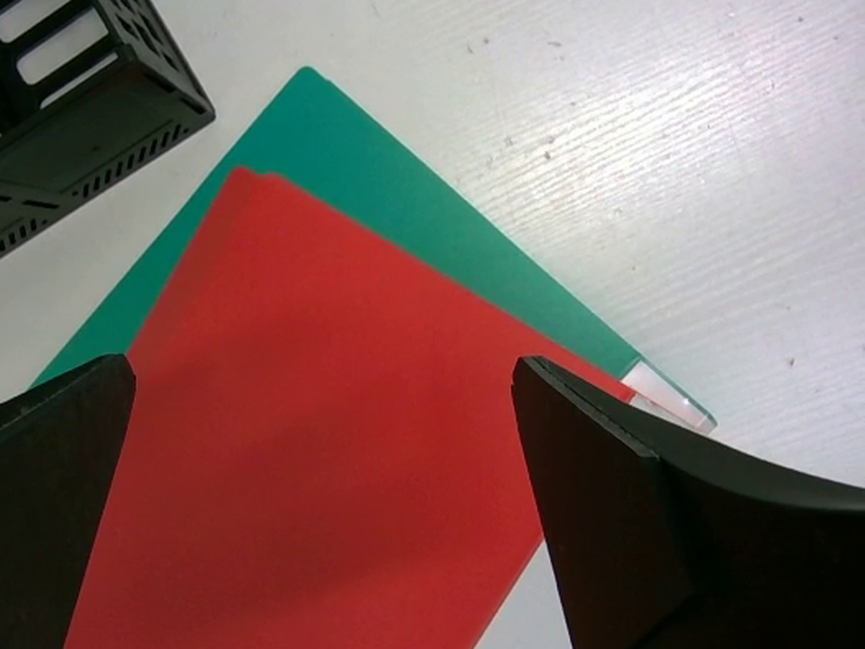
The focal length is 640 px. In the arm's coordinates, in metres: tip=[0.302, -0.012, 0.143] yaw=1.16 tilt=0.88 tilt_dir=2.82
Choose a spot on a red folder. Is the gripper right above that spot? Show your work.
Red folder: at (320, 521)
Where the gripper would land: (368, 334)
Offset right in the picture ≈ -0.022 m
Offset up in the picture ≈ -0.083 m
Picture right, in the arm's axes = (cos(yaw), sin(yaw)) = (cos(1.16), sin(1.16)) = (0.399, 0.917)
Picture up, in the arm's axes = (-sin(yaw), cos(yaw)) = (-0.917, 0.399)
Move = offset right · picture right + offset up · picture up = -0.022 · (0.399, 0.917) + (-0.083) · (-0.917, 0.399) = (0.067, -0.053) m
Goal = tip + move = (0.302, -0.012) + (0.067, -0.053) = (0.369, -0.065) m
Distance to move = √(0.067² + (-0.053)²) = 0.085 m
Lined up (within 0.02 m)? 0.085 ≥ 0.02, so no
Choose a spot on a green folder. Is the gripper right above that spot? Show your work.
Green folder: at (313, 136)
Where the gripper would land: (368, 334)
Offset right in the picture ≈ -0.026 m
Offset up in the picture ≈ 0.090 m
Picture right, in the arm's axes = (cos(yaw), sin(yaw)) = (cos(1.16), sin(1.16)) = (0.399, 0.917)
Picture up, in the arm's axes = (-sin(yaw), cos(yaw)) = (-0.917, 0.399)
Move = offset right · picture right + offset up · picture up = -0.026 · (0.399, 0.917) + 0.090 · (-0.917, 0.399) = (-0.093, 0.012) m
Goal = tip + move = (0.302, -0.012) + (-0.093, 0.012) = (0.209, 0.000) m
Distance to move = √((-0.093)² + 0.012²) = 0.094 m
Lined up (within 0.02 m)? 0.094 ≥ 0.02, so no
